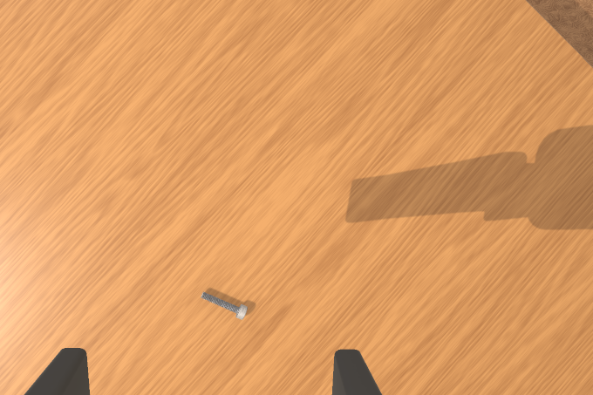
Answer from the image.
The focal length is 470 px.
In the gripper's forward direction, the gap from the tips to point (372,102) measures sixteen centimetres.
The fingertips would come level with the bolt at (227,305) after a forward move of twelve centimetres.
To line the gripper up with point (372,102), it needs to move eight centimetres right.
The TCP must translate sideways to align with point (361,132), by seven centimetres right.
